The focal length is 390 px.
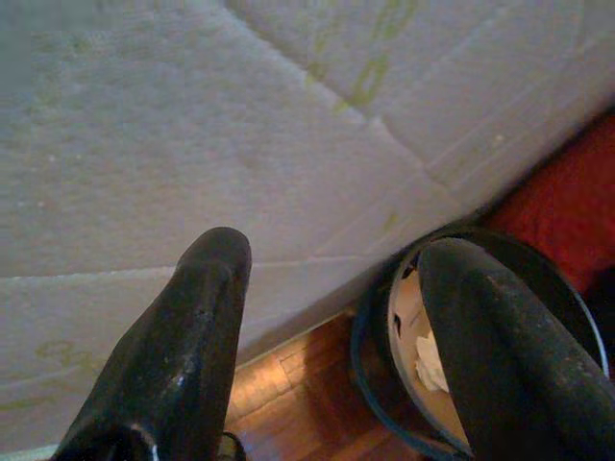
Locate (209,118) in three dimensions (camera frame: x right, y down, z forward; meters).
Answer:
(-0.032, -0.037, 0.124)

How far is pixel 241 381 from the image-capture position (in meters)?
0.64

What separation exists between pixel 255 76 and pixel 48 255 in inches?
3.94

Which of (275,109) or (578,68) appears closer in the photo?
(275,109)

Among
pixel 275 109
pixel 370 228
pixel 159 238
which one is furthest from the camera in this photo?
pixel 370 228

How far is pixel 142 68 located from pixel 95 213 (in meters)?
0.06

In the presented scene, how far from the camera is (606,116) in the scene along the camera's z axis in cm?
41.3

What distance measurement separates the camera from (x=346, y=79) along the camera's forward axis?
142 millimetres

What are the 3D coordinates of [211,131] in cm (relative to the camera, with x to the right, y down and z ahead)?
(-3.3, -3.4, 12.9)

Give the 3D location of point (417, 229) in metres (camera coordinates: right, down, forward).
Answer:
(0.119, -0.005, 0.427)

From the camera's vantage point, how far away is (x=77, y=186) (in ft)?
0.40

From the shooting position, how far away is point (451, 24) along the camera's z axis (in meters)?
0.14

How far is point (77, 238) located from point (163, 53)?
8.1 centimetres

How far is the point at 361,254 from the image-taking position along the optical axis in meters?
0.40

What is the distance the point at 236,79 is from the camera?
11.7 centimetres

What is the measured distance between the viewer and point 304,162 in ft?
0.58

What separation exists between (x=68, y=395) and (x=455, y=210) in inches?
16.29

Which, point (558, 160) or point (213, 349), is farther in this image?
point (558, 160)

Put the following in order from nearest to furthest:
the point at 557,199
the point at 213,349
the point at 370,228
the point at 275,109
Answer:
1. the point at 213,349
2. the point at 275,109
3. the point at 370,228
4. the point at 557,199

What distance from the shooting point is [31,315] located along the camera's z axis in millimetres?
170

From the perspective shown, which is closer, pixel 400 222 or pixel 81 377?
pixel 81 377

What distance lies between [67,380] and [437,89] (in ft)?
0.98

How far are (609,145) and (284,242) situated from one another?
0.38 meters
